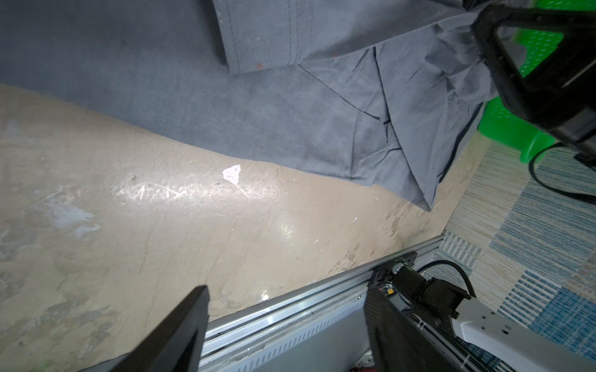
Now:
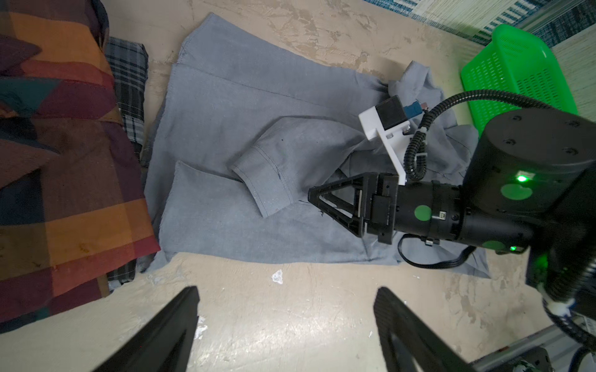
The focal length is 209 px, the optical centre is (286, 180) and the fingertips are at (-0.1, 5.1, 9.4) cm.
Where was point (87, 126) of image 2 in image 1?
out of view
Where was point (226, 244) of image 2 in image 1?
[140, 101]
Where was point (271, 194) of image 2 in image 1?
[259, 25]
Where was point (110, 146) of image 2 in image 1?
out of view
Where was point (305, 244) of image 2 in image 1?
[286, 140]
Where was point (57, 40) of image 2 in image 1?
out of view
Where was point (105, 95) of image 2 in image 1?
out of view
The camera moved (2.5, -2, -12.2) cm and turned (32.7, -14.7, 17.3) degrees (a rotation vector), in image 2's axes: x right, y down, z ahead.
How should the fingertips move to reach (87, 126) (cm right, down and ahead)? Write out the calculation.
In image 1: out of view, so can't triangulate
Depth by eye ≈ 18.2 cm
Right of the camera ≈ -17.4 cm
Down from the camera ≈ -4.4 cm
From the fingertips = (right, down, depth) − fingertips = (-17.4, -4.4, 18.2) − (-0.1, 5.1, 9.4) = (-17.3, -9.5, 8.8) cm
Between the fingers? no
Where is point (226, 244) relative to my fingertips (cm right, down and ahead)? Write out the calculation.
In image 1: (140, 101)
Lens distortion: small
Corrected for the turn = (140, 101) rotated by (-32.7, 14.7, -17.3) degrees = (211, 259)
Disparity in x = 211 − 226 = -15 px
Pixels from centre = 211 − 286 = -75 px
Depth = (focal length × move right − pixels from centre × move ahead) / disparity = (209 × 2.5 − (-75) × (-12.2)) / (-15) = (522.5 − 915) / (-15) = -392.5 / (-15) = 26.2 cm
Right of the camera ≈ -7.5 cm
Down from the camera ≈ 7.6 cm
From the fingertips = (right, down, depth) − fingertips = (-7.5, 7.6, 26.2) − (-0.1, 5.1, 9.4) = (-7.4, 2.5, 16.8) cm
Between the fingers? no
